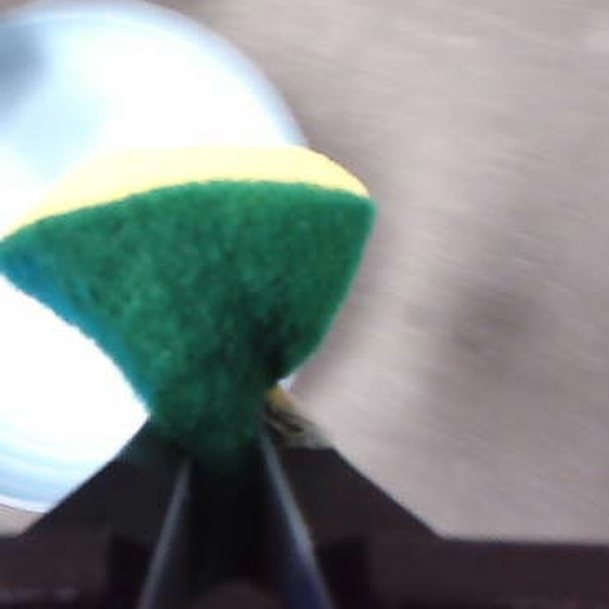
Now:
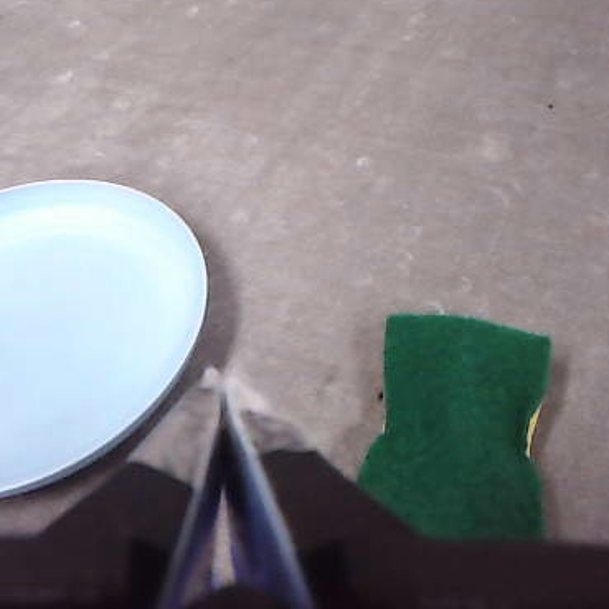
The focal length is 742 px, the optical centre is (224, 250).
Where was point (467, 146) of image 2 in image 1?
[585, 30]
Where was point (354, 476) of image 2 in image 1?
[444, 433]
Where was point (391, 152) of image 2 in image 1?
[496, 33]
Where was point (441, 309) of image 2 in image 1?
[541, 248]
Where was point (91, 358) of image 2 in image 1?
hidden
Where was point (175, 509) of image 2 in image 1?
on the gripper
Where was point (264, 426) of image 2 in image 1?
on the gripper
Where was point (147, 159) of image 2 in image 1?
[208, 19]
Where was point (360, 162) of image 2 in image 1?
[459, 44]
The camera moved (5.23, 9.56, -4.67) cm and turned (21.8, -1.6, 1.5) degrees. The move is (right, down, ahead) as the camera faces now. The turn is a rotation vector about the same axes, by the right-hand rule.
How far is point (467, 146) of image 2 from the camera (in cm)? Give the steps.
Match in image 1: (585, 30)
Lens distortion: small
Corrected for the turn = (585, 30) rotated by (-21.8, 1.6, -1.5) degrees = (594, 308)
Disparity in y = 308 − 146 = 162 px
Pixels from centre = 308 − 250 = 58 px
Depth = (focal length × move down − pixels from centre × move ahead) / disparity = (742 × 9.56 − 58 × (-4.67)) / 162 = (7093.52 − (-270.86)) / 162 = 7364.38 / 162 = 45.5 cm
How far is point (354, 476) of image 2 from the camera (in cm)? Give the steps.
Match in image 1: (444, 433)
Lens distortion: small
Corrected for the turn = (444, 433) rotated by (-21.8, 1.6, -1.5) degrees = (522, 778)
Disparity in y = 778 − 476 = 302 px
Pixels from centre = 778 − 250 = 528 px
Depth = (focal length × move down − pixels from centre × move ahead) / disparity = (742 × 9.56 − 528 × (-4.67)) / 302 = (7093.52 − (-2465.76)) / 302 = 9559.28 / 302 = 31.7 cm
